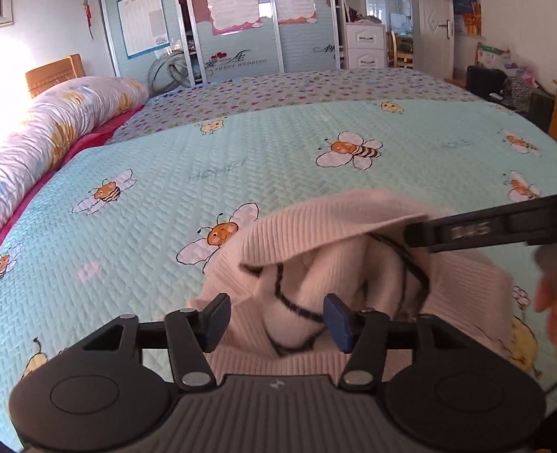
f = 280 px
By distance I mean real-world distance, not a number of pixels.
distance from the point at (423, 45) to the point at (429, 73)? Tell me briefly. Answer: Looks like 0.35 m.
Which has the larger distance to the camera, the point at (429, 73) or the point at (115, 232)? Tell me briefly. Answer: I think the point at (429, 73).
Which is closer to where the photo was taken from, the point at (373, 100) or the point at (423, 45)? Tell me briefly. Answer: The point at (373, 100) is closer to the camera.
